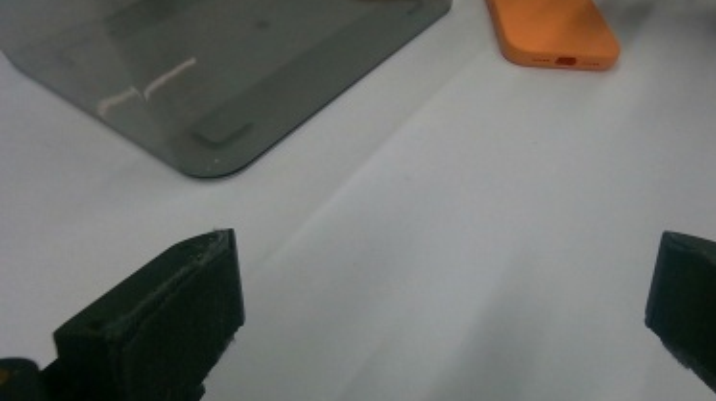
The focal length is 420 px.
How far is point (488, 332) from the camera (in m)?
0.16
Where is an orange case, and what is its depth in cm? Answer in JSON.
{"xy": [555, 33], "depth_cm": 26.8}
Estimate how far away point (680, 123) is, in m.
0.24
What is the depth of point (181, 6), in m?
0.27
